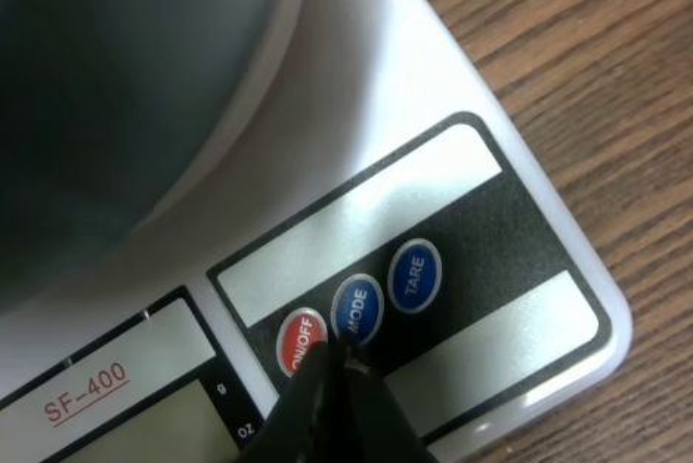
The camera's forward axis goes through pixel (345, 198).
Determine the 3D coordinates of the round blue button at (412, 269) in the camera frame, defined as x right, y down, z forward, and express them in inches. (0.6, 0.6, 4.0)
